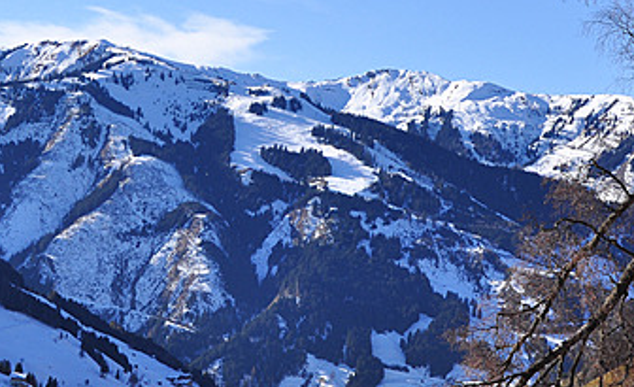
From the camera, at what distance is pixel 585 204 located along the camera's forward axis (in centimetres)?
1810

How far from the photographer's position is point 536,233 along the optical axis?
18.4 meters

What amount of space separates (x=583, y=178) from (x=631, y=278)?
286cm

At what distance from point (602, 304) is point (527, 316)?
138 centimetres

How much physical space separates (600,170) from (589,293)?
2448 mm

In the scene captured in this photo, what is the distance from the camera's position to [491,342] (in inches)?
773

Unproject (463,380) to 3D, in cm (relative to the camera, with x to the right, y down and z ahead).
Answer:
(288, 368, 1844)

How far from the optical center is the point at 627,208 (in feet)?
56.4

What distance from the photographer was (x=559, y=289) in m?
17.5

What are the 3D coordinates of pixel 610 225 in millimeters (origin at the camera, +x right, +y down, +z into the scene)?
(5415, 582, 17349)

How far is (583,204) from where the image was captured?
18.1m

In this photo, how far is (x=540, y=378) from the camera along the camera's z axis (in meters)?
17.4

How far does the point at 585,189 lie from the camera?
18.2 metres

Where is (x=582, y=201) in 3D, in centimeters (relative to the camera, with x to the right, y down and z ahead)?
(513, 14, 1813)

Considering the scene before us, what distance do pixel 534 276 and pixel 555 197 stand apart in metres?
1.73

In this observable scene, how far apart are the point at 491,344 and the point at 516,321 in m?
1.05

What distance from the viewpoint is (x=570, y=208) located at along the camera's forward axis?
18758 millimetres
